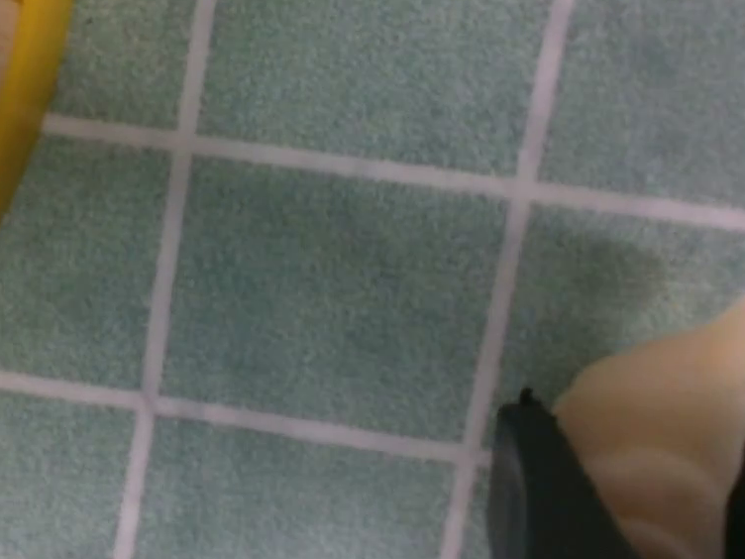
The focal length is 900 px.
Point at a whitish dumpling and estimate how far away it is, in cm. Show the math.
Pixel: (658, 408)
Edges: (554, 405), (742, 450)
Span in pixels = √((742 − 554)² + (450 − 405)²) = 193 px
True span ≈ 2.3 cm
Depth = focal length × true span / span in pixels = 900 × 2.3 / 193 = 10.7 cm
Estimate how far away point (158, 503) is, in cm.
13.6
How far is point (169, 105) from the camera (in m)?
0.128
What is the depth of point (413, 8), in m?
0.123
